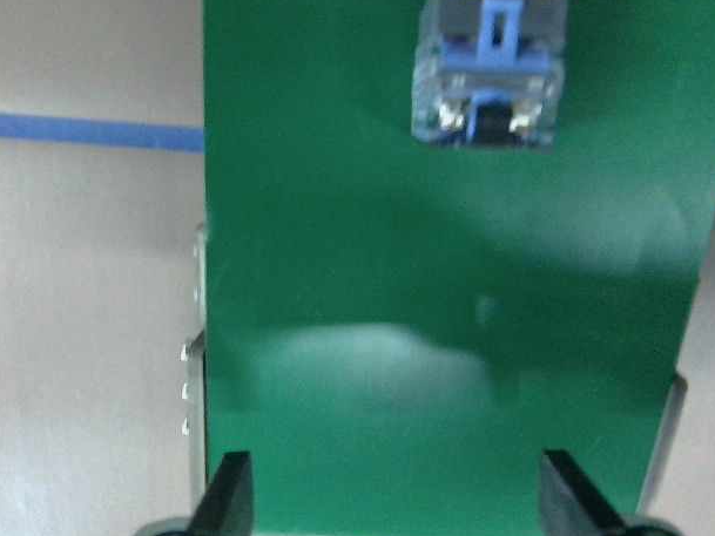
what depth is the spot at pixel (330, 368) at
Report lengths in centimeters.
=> 17.2
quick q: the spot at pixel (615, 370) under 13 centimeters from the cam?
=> No.
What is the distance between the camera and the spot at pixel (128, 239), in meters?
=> 0.234
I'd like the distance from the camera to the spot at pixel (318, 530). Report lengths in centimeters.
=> 18.8
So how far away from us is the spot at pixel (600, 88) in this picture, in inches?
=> 5.8
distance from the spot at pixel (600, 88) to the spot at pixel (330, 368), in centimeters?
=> 11.2
